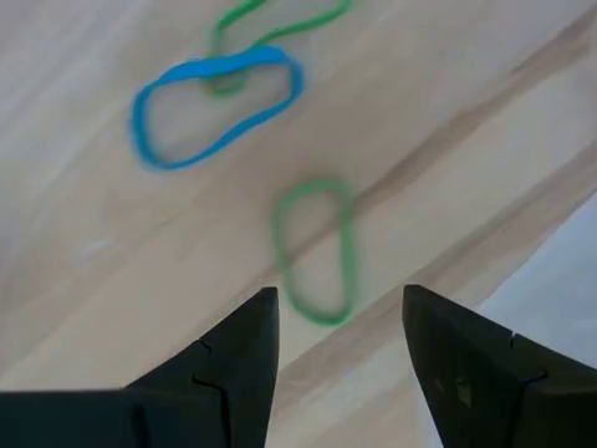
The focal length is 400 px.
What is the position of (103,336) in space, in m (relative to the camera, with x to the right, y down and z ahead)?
(-0.096, 0.056, 0.199)

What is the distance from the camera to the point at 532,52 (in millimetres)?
157

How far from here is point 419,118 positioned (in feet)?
0.54

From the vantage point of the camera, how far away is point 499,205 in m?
0.18

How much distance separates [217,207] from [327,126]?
0.06 m

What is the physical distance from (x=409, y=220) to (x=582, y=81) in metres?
0.09

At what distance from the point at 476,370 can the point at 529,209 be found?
5.28 inches

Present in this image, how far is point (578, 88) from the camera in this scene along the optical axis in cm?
16.1

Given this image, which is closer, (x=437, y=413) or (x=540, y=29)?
(x=437, y=413)

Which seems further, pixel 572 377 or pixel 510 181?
pixel 510 181

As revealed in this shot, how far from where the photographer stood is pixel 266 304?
9.3 cm

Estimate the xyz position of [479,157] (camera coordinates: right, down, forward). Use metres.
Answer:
(0.077, -0.028, 0.170)

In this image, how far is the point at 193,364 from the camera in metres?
0.07

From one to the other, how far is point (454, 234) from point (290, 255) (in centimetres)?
7.5

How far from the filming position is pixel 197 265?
0.19 metres

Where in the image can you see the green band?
(317,250)

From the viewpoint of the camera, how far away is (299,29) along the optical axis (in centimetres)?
15.4

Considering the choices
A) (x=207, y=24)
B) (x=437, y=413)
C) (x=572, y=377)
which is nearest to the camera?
(x=572, y=377)
